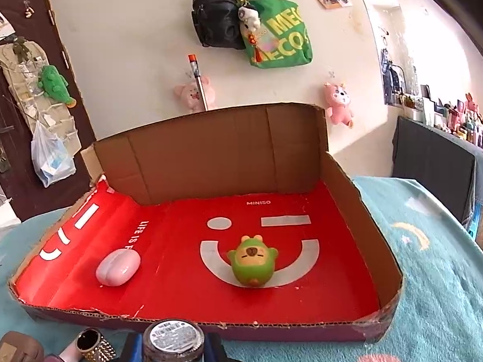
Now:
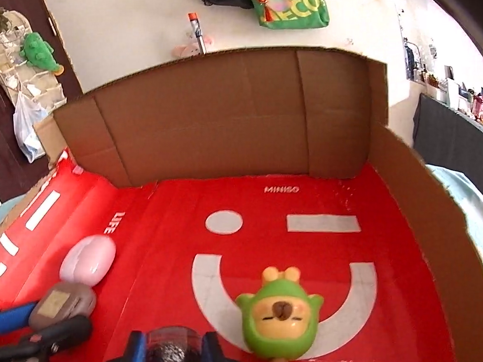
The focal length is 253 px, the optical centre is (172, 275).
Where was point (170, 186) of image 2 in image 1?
[180, 203]
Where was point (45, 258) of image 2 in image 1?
[92, 248]
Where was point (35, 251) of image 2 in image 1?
[83, 243]
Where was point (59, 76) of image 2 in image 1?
[71, 109]
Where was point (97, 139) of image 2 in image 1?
[127, 167]
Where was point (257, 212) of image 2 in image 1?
[241, 216]
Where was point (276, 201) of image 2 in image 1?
[254, 209]
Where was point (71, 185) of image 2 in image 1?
[105, 201]
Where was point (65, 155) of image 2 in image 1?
[104, 178]
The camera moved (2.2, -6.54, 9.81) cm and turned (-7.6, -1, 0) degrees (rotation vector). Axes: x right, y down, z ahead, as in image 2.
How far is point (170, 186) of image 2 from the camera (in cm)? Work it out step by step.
Match in image 1: (180, 203)
Lens distortion: small
Corrected for the turn = (180, 203) rotated by (7.6, 1, 0) degrees = (185, 165)
Parallax in y = 165 - 186 = -21 px
Pixels from centre = 165 - 275 = -110 px
Depth = (focal length * move down - pixels from centre * move ahead) / parallax = (253 * (-6.54) - (-110) * 9.81) / (-21) = (-1654.62 - (-1079.1)) / (-21) = -575.52 / (-21) = 27.4 cm
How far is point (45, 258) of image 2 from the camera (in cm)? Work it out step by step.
Match in image 1: (92, 248)
Lens distortion: too large to triangulate
Depth ≈ 23.2 cm
